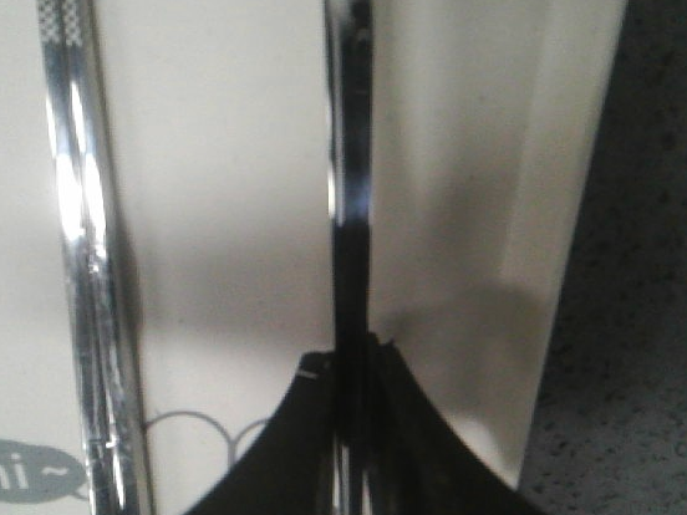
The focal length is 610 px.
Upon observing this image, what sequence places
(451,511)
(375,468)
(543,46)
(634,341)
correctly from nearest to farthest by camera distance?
(451,511) < (375,468) < (543,46) < (634,341)

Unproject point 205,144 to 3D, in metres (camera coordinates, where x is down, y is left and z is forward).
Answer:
(-0.022, 0.027, 0.120)

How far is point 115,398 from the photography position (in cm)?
14.0

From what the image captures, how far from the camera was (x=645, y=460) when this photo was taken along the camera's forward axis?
14.5 cm

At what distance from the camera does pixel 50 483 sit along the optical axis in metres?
0.149

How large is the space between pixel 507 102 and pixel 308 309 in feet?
0.192

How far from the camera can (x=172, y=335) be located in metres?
0.135

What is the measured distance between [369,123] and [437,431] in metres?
0.054

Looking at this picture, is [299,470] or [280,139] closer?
[299,470]

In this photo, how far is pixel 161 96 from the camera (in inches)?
4.60

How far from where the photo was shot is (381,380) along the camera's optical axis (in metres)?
0.100

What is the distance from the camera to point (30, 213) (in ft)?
0.412

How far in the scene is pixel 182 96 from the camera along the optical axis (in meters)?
0.117

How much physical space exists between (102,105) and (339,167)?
4.8cm

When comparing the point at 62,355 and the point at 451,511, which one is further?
the point at 62,355

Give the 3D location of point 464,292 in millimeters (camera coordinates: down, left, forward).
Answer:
(7, -26, 130)

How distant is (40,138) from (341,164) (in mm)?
60

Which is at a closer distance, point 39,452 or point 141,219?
point 141,219

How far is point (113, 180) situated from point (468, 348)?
0.270 ft

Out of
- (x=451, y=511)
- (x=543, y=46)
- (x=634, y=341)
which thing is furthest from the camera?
(x=634, y=341)

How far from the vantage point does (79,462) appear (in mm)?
147

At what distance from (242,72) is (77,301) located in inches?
2.37

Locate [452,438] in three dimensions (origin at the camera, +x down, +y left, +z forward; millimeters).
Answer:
(24, -14, 83)
